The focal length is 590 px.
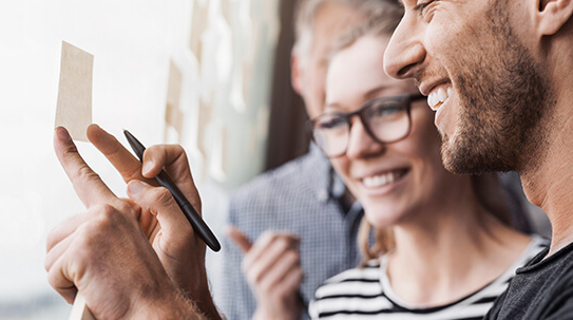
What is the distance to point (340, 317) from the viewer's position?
4.60 ft

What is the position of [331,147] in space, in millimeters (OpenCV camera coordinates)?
(113, -31, 1460)

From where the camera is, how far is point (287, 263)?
65.1 inches

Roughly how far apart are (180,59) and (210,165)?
536mm

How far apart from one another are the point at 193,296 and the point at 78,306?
217 millimetres

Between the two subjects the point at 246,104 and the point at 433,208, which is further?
the point at 246,104

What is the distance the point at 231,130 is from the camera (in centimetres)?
207

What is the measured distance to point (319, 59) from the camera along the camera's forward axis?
1.88m

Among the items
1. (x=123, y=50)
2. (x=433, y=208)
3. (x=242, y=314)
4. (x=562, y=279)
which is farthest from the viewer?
(x=242, y=314)

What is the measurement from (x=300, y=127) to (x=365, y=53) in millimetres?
1635

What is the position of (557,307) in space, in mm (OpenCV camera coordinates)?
(286, 156, 619)

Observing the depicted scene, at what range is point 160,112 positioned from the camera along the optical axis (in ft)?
3.61

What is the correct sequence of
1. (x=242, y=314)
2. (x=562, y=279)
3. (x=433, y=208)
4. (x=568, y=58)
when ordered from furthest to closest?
(x=242, y=314) > (x=433, y=208) > (x=568, y=58) > (x=562, y=279)

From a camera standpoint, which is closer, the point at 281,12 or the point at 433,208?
the point at 433,208

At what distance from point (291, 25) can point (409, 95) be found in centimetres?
162

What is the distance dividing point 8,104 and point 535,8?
0.68 metres

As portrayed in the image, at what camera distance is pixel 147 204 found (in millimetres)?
735

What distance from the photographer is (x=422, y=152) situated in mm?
1314

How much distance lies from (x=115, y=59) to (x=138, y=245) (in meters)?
0.35

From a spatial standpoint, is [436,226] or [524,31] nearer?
[524,31]

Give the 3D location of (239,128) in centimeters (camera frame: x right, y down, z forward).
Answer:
(-18, -12, 222)

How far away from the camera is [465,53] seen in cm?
84

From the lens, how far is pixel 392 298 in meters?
1.37
